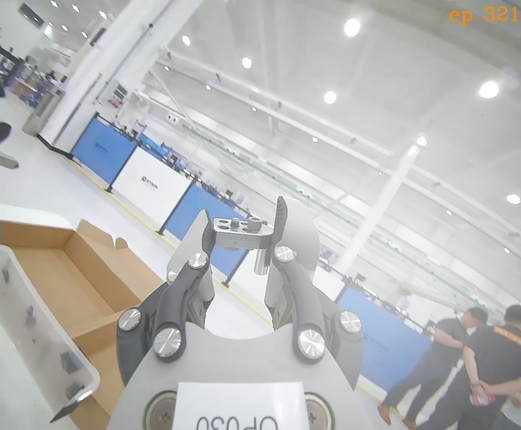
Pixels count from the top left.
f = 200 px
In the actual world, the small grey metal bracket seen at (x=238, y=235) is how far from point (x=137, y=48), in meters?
About 4.14 metres, straight-line.
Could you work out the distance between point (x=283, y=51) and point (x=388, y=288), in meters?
About 5.15 metres apart.
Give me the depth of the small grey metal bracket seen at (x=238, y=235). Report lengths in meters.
Roughly 0.11 metres from the viewpoint.
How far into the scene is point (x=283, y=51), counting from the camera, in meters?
Somewhere near 3.40 metres.
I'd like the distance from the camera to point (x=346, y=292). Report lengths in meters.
2.69 metres, roughly.
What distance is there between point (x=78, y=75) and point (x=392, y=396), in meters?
My estimate is 6.02 metres.
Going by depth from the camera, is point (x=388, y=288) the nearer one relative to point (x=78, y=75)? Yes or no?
no
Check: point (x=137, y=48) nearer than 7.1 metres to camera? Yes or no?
yes
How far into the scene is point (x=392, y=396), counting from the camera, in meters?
Close to 2.03 metres.
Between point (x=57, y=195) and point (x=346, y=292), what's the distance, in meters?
Close to 3.86 metres.
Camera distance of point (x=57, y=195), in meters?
Its depth is about 2.28 metres.
